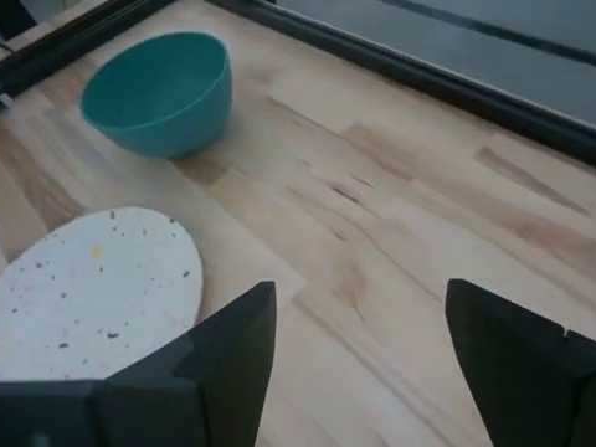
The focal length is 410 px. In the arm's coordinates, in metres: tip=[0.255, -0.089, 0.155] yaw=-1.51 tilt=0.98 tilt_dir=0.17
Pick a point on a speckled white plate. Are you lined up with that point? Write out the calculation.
Speckled white plate: pixel (94, 298)
Going straight down, the gripper lands at: (384, 415)
Gap right in the picture: about -0.233 m
Gap up in the picture: about 0.093 m
Picture right, in the arm's axes = (cos(yaw), sin(yaw)) = (cos(-1.51), sin(-1.51)) = (0.061, -0.998)
Picture up, in the arm's axes = (-sin(yaw), cos(yaw)) = (0.998, 0.061)
Move = gap right * picture right + gap up * picture up = -0.233 * (0.061, -0.998) + 0.093 * (0.998, 0.061) = (0.079, 0.238) m
Goal = tip + move = (0.255, -0.089) + (0.079, 0.238) = (0.334, 0.149) m
Length of the move = sqrt(0.079^2 + 0.238^2) = 0.251 m
Lined up (within 0.02 m)? 0.251 >= 0.02, so no
